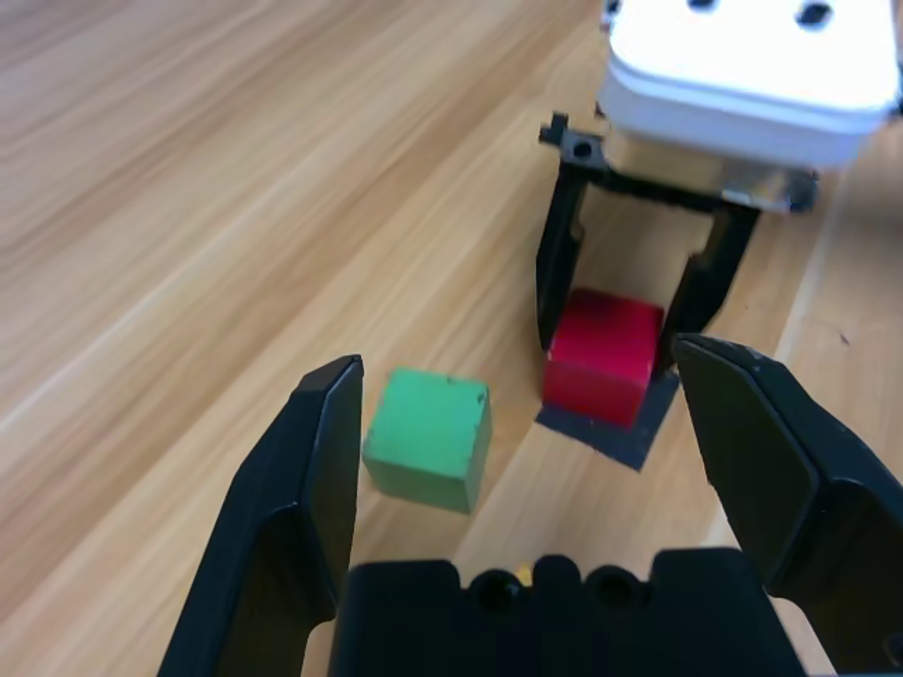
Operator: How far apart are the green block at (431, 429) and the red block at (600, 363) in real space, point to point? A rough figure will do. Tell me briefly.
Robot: Roughly 0.07 meters.
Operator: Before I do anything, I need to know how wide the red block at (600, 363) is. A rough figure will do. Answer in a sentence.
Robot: It's about 0.04 meters across.
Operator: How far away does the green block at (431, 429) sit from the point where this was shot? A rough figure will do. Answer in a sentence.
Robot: The depth is 0.21 meters.
